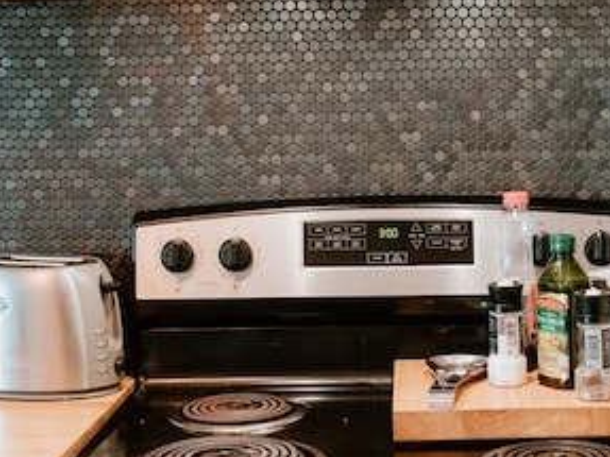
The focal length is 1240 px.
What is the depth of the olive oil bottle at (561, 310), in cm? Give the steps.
Edge pixels: (570, 234), (547, 386)
Actual size ~ 21.9 cm
Size in pixels = sqrt((570 - 547)**2 + (386 - 234)**2) = 154 px
Distance from the camera = focal length * actual size / size in pixels = 1240 * 21.9 / 154 = 176.3 cm
